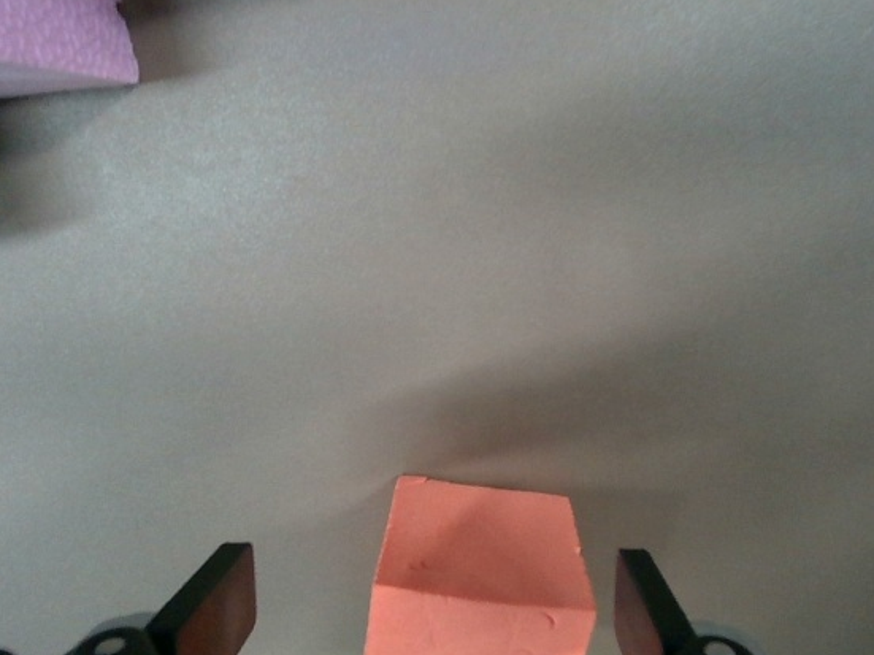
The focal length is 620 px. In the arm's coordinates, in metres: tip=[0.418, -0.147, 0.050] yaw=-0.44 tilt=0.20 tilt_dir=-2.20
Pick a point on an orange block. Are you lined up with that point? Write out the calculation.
Orange block: at (478, 611)
Where the gripper would land: (438, 560)
Offset right in the image: about 0.011 m
Offset up in the image: about -0.008 m
Image right, in the arm's axes = (cos(yaw), sin(yaw)) = (cos(-0.44), sin(-0.44)) = (0.905, -0.426)
Image up, in the arm's axes = (-sin(yaw), cos(yaw)) = (0.426, 0.905)
Move = offset right * image right + offset up * image up = 0.011 * (0.905, -0.426) + (-0.008) * (0.426, 0.905) = (0.007, -0.012) m
Target = tip + move = (0.418, -0.147) + (0.007, -0.012) = (0.425, -0.159) m
Length of the move = sqrt(0.007^2 + (-0.012)^2) = 0.014 m
Lined up (within 0.02 m)? 0.014 < 0.02, so yes
